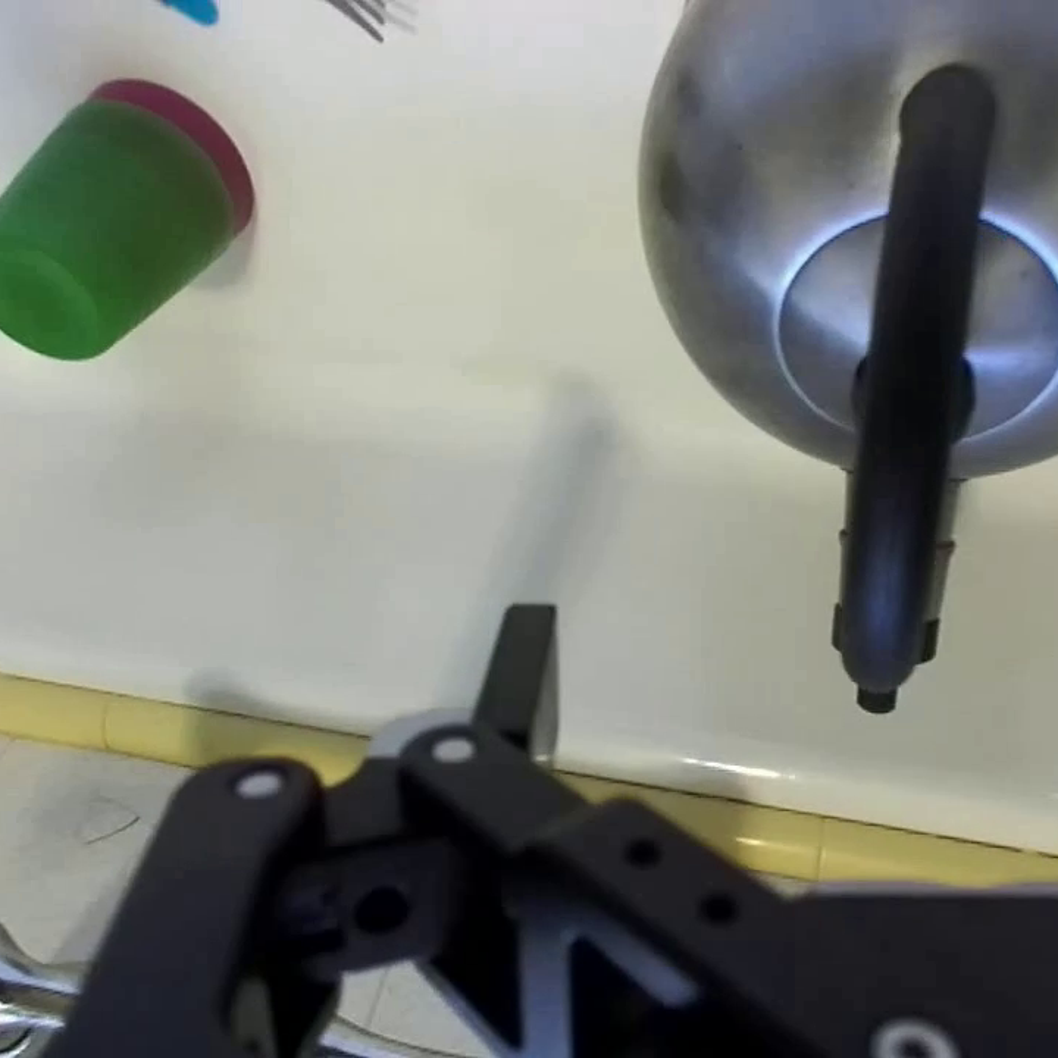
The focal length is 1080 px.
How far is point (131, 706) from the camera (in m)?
0.495
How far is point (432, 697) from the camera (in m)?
0.451
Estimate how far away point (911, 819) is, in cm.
41.8
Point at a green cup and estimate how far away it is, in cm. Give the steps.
Position in the image: (118, 215)
Edges: (0, 329), (210, 118)
Size in the image = √((210 - 0)² + (329 - 118)²) = 298 px
Physical size ≈ 11.5 cm
Distance from the camera = focal length · physical size / size in the image = 1080 · 11.5 / 298 = 41.7 cm
